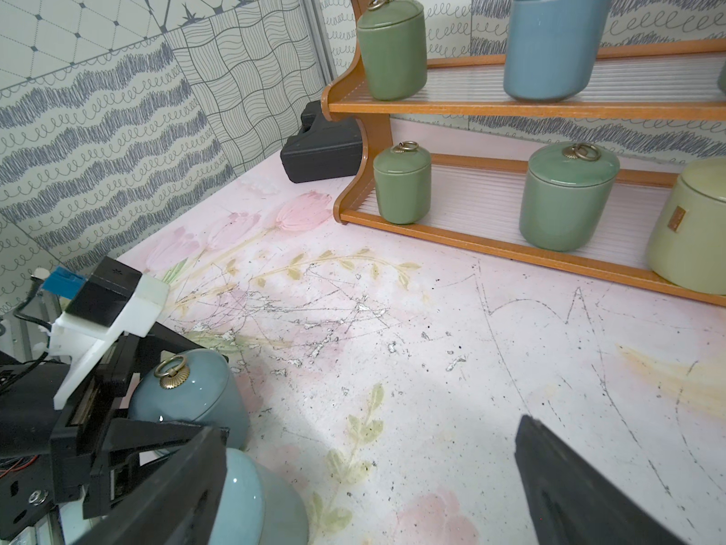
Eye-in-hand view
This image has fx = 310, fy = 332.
- I want to know how far the surface at (x=154, y=188) is from the camera. Reply in plain English.
- The camera is 61.1 cm from the surface at (x=154, y=188).
- I want to know how far the surface at (x=677, y=324) is from the camera. Reply in plain English.
- The camera is 28.1 cm from the surface at (x=677, y=324).
- I want to know how far the surface at (x=387, y=53) is from the camera. Reply in plain English.
- The camera is 32.7 cm from the surface at (x=387, y=53).
